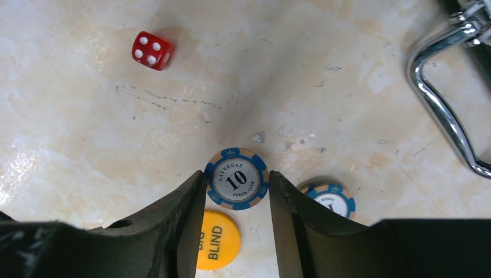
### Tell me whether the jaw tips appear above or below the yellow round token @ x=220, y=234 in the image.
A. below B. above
B.

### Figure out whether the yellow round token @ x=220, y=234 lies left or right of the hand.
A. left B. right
A.

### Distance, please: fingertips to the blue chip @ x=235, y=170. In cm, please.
0.3 cm

